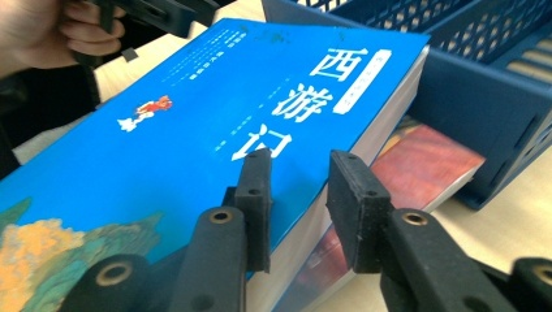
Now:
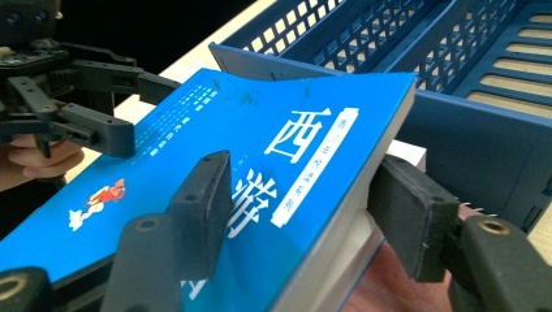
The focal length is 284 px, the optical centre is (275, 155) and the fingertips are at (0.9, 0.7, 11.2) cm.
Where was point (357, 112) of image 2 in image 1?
[390, 53]
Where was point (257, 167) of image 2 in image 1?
[306, 82]
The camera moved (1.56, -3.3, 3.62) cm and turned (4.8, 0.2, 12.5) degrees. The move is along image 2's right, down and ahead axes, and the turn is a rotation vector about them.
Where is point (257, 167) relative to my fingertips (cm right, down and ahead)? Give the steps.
Same point in image 1: (306, 82)
Lens distortion: small
Without the rotation = (306, 82) rotated by (-4.8, -0.2, -12.5) degrees = (291, 102)
Parallax in y = 102 - 167 = -65 px
Pixels from centre = 102 - 155 = -53 px
Depth = (focal length * move down - pixels from centre * move ahead) / parallax = (284 * (-3.3) - (-53) * 3.62) / (-65) = (-937.2 - (-191.86)) / (-65) = -745.34 / (-65) = 11.5 cm
Right of the camera = (x - centre x) * depth / focal length = (257 - 275) * 11.5 / 284 = -0.7 cm
Down from the camera = (y - centre y) * depth / focal length = (167 - 155) * 11.5 / 284 = 0.5 cm
From the fingertips = (right, down, depth) - fingertips = (-0.7, 0.5, 11.5) - (0.9, 0.7, 11.2) = (-1.6, -0.2, 0.3) cm
Would closing now pinch that exact spot? yes
